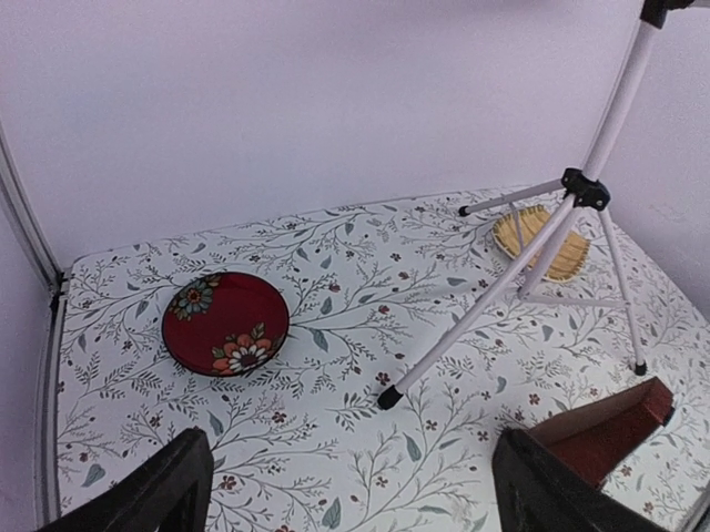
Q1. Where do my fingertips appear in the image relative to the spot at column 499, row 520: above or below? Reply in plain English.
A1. The fingertips appear above the spot at column 499, row 520 in the image.

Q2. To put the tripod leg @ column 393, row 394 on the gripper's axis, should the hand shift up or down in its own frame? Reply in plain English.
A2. For pointing at the tripod leg @ column 393, row 394, the required vertical shift in the gripper's own frame is down.

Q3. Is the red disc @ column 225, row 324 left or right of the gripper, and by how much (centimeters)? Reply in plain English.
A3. Something like 15.8 cm to the left.

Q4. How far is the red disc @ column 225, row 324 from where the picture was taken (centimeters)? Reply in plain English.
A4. Estimated at 44.7 cm.

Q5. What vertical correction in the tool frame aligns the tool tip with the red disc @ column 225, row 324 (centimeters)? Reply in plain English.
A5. For the arm to point straight at the red disc @ column 225, row 324, its up/down shift in the gripper's own frame is 17.5 cm down.

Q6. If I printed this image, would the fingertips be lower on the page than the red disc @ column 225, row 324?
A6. Yes.

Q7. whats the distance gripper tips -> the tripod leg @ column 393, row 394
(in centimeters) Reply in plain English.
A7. The fingertips are 31.2 cm from the tripod leg @ column 393, row 394.

